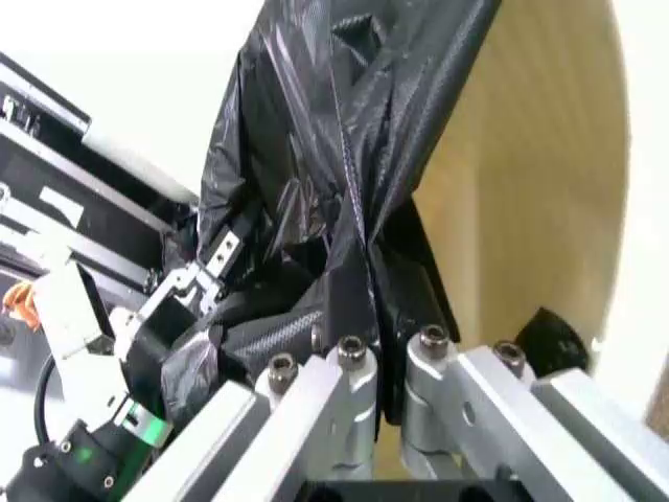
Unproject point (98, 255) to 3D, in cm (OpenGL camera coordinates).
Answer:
(-72.3, -0.5, -104.8)

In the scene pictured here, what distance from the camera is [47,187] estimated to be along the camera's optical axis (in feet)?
3.226

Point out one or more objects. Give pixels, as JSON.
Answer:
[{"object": "bag", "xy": [335, 137]}]

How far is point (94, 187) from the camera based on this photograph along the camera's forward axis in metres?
1.064

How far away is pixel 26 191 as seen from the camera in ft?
3.124

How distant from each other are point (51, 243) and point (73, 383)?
39.57 inches

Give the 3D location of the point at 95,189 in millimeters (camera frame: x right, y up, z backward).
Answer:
(-745, 151, -1065)

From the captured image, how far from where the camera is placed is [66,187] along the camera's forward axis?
1.014 m

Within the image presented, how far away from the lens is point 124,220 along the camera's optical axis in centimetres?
111.0

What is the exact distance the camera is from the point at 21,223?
0.937 metres

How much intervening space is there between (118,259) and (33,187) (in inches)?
10.26

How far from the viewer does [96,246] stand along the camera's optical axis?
104.9cm

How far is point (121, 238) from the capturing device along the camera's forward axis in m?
1.099
